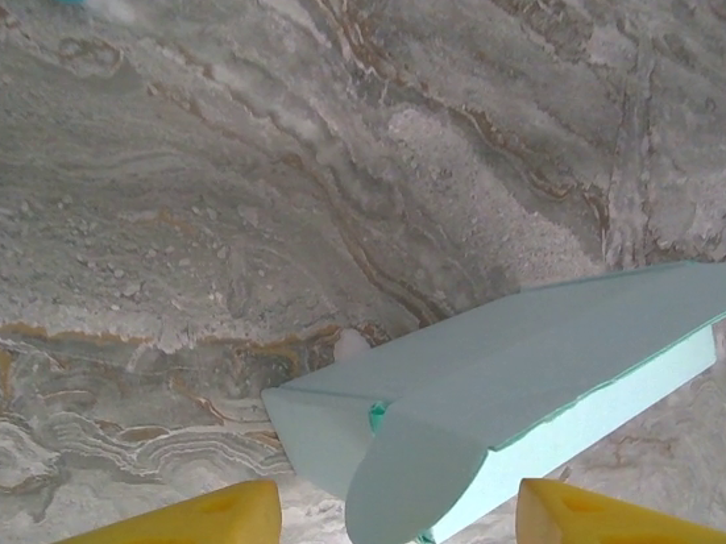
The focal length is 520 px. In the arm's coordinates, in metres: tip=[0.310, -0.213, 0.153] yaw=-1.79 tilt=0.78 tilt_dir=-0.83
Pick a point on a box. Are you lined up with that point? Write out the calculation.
Box: pixel (515, 381)
Where the gripper would land, going straight down: (232, 450)
Error right in the picture ≈ 0.042 m
Error up in the picture ≈ 0.024 m
Picture right, in the arm's axes = (cos(yaw), sin(yaw)) = (cos(-1.79), sin(-1.79)) = (-0.217, -0.976)
Picture up, in the arm's axes = (-sin(yaw), cos(yaw)) = (0.976, -0.217)
Move = error right * picture right + error up * picture up = 0.042 * (-0.217, -0.976) + 0.024 * (0.976, -0.217) = (0.014, -0.046) m
New position = tip + move = (0.310, -0.213) + (0.014, -0.046) = (0.324, -0.259) m
Length of the move = sqrt(0.014^2 + (-0.046)^2) = 0.048 m
Lined up (within 0.02 m)? 0.048 >= 0.02, so no
